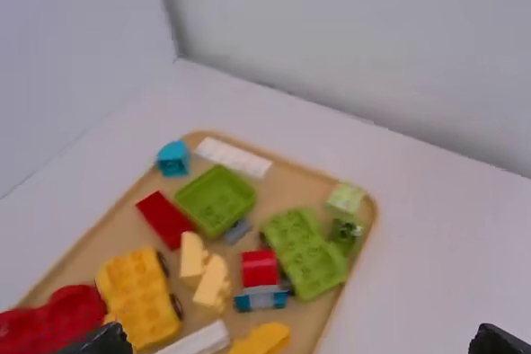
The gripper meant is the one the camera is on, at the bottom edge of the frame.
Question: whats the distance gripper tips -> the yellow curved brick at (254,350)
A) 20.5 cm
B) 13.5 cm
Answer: A) 20.5 cm

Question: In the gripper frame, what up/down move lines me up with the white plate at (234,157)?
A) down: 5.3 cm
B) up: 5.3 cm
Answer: A) down: 5.3 cm

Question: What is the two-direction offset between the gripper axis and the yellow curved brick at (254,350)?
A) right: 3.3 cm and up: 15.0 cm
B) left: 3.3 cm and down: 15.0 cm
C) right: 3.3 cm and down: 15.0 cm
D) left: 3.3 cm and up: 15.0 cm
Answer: B) left: 3.3 cm and down: 15.0 cm

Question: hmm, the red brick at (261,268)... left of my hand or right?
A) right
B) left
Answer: B) left

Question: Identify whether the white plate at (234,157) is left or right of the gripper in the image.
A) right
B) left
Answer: B) left

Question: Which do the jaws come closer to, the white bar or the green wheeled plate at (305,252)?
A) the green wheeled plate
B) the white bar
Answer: B) the white bar

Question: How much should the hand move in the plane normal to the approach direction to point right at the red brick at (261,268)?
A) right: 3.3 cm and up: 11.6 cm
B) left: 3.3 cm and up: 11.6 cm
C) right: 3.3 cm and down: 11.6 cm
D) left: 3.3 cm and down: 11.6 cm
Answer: D) left: 3.3 cm and down: 11.6 cm

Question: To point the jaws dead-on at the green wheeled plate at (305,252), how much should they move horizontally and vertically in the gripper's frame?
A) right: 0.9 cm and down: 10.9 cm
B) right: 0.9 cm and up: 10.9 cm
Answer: A) right: 0.9 cm and down: 10.9 cm

